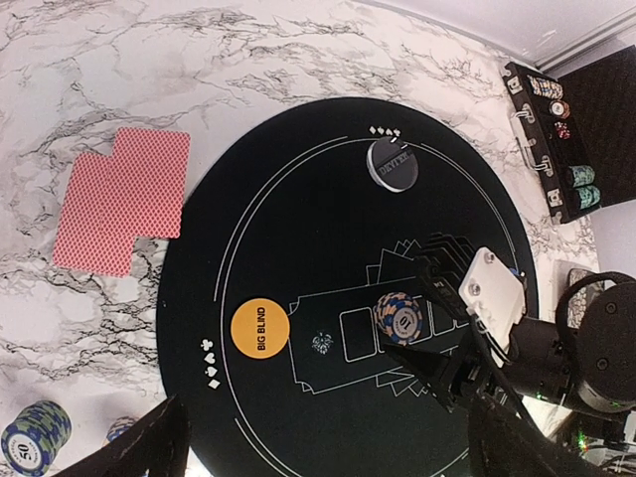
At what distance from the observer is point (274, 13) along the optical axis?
1.057 ft

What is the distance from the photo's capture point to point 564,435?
0.436 meters

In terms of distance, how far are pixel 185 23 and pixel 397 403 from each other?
447mm

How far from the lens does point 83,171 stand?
0.210 metres

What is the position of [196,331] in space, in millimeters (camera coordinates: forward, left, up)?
(243, 100, -67)

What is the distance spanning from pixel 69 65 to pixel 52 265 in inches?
7.50

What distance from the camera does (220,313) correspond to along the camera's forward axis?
9.96 inches

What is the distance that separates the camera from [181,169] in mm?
242

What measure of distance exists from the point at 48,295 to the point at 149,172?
0.424ft

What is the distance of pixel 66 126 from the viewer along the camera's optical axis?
21.9 centimetres

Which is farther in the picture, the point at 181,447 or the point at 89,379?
the point at 89,379

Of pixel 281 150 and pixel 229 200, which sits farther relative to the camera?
pixel 281 150

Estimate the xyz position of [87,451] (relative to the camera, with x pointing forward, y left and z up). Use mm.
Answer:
(189, 191, -166)

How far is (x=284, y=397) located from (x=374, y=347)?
9.6 cm

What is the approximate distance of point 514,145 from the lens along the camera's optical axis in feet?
1.528

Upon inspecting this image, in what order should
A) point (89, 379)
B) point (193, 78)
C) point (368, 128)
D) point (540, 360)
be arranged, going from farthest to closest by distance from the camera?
point (368, 128), point (193, 78), point (89, 379), point (540, 360)

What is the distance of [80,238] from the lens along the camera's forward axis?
204 mm
